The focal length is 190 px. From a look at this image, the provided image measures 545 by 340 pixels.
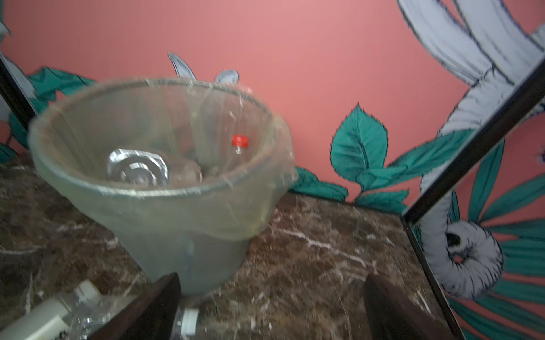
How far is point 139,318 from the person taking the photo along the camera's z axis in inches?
2.70

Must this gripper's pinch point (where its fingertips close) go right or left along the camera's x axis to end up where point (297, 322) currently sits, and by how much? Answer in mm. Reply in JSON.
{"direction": "right", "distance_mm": 51}

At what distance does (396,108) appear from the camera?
44.9 cm

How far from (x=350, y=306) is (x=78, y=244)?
565 mm

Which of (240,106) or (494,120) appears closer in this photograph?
(240,106)

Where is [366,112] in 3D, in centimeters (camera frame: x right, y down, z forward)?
(23.5, -14.3, 46.4)

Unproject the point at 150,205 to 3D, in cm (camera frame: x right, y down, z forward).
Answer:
(-9.8, 2.3, 15.6)

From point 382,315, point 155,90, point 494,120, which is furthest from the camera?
point 494,120

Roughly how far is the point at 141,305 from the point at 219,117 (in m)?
0.332

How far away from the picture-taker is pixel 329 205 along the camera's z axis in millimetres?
573

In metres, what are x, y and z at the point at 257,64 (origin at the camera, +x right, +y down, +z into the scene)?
(-0.029, -0.237, 0.434)

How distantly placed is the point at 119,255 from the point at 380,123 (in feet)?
2.115

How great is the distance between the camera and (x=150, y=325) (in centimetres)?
7.6

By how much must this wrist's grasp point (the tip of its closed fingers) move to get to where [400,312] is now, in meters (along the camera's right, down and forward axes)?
(0.046, -0.007, -0.030)

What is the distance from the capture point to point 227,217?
20.0 centimetres

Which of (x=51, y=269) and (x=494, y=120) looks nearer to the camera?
(x=51, y=269)

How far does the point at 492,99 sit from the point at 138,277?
0.798 m

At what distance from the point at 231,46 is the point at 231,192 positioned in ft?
1.223

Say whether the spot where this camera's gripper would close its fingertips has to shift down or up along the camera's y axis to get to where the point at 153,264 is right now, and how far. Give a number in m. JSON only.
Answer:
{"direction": "down", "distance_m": 0.066}

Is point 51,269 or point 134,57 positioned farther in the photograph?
point 134,57

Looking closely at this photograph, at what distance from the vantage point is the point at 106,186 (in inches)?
5.80

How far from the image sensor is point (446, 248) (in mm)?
498

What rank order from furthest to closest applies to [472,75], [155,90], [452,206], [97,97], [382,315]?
[452,206] > [472,75] > [155,90] > [97,97] > [382,315]

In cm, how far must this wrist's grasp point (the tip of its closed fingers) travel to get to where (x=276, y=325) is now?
31.9

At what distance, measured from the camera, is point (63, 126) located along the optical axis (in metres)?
0.212

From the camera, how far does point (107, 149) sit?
0.283 m

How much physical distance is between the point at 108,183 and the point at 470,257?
67.7 centimetres
